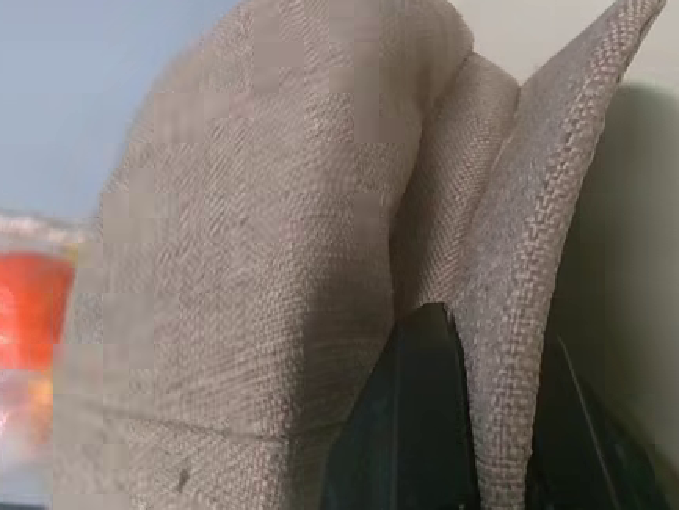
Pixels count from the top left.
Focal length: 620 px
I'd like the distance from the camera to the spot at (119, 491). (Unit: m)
Close to 0.115 meters.
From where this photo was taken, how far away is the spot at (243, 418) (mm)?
Estimated at 89 millimeters.
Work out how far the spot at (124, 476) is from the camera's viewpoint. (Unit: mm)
115 millimeters, roughly.
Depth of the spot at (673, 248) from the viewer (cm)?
11.9 centimeters.
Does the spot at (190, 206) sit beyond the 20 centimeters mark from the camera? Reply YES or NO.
NO
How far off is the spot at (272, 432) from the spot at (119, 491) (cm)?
About 4.7 centimeters.
